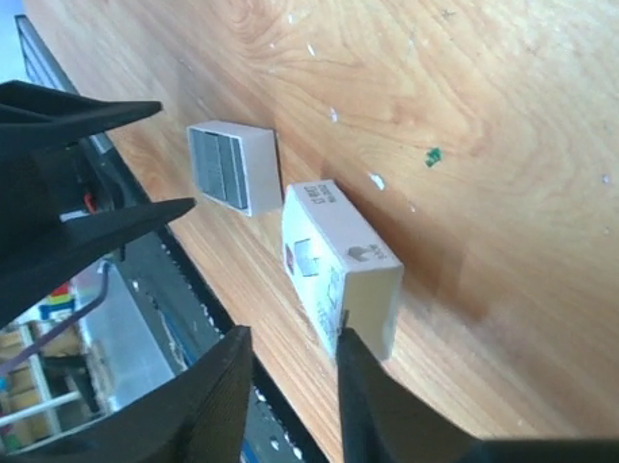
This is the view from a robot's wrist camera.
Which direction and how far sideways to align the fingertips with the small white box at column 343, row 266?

1.3 centimeters right

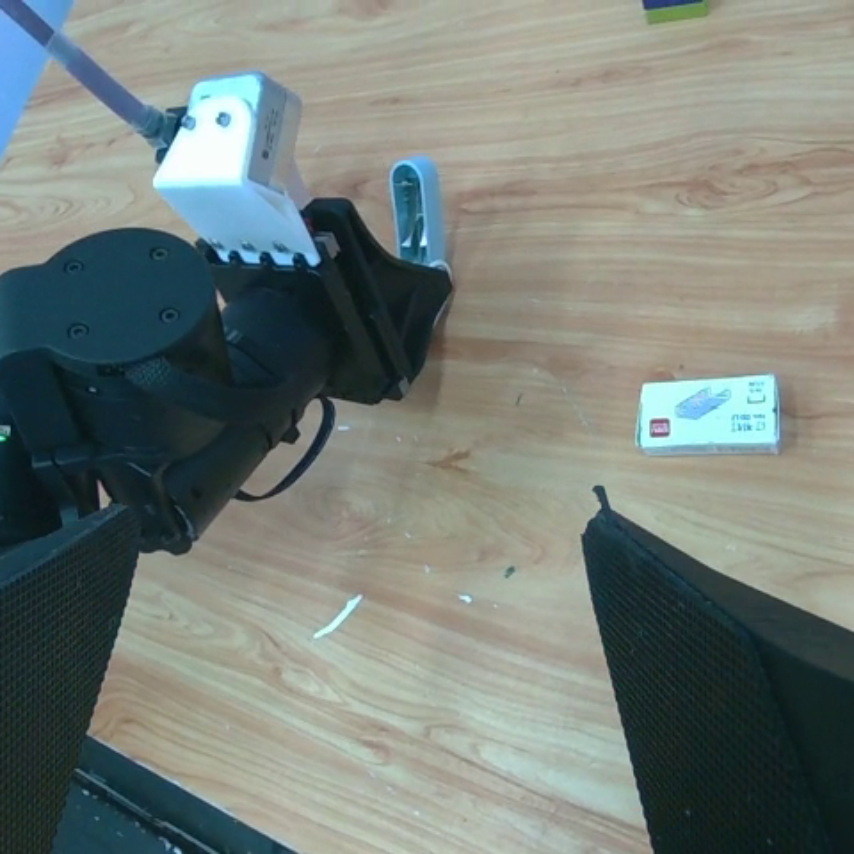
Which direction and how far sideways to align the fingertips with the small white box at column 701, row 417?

14.0 centimeters right

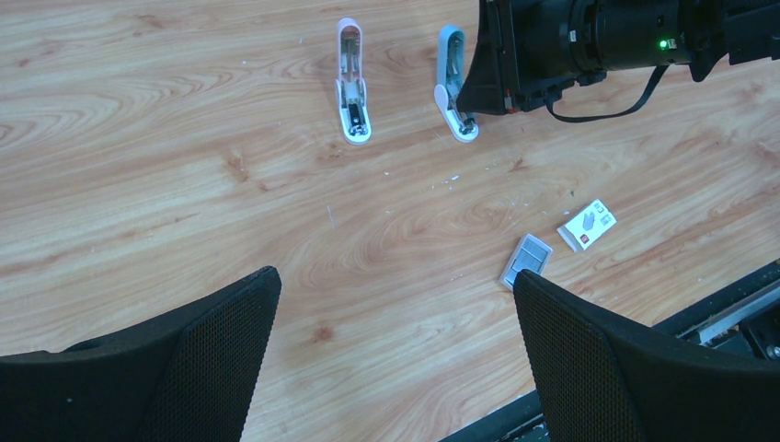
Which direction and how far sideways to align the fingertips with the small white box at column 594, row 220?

19.8 centimeters right

